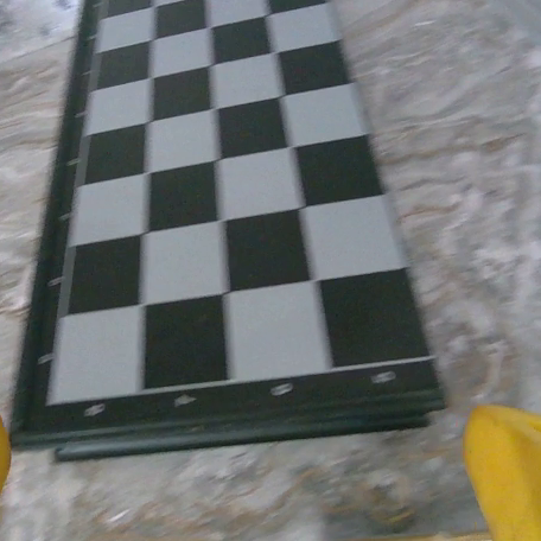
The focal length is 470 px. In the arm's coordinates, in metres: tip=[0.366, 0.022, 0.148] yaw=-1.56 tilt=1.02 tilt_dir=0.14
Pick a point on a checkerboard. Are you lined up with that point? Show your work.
Checkerboard: pixel (231, 256)
Where the gripper would land if lowered straight down: (298, 494)
Offset right in the picture ≈ -0.018 m
Offset up in the picture ≈ 0.097 m
Picture right, in the arm's axes = (cos(yaw), sin(yaw)) = (cos(-1.56), sin(-1.56)) = (0.011, -1.000)
Picture up, in the arm's axes = (-sin(yaw), cos(yaw)) = (1.000, 0.011)
Move = offset right × picture right + offset up × picture up = -0.018 × (0.011, -1.000) + 0.097 × (1.000, 0.011) = (0.097, 0.019) m
Goal = tip + move = (0.366, 0.022) + (0.097, 0.019) = (0.463, 0.041) m
Length of the move = √(0.097² + 0.019²) = 0.099 m
Lined up (within 0.02 m)? 0.099 ≥ 0.02, so no
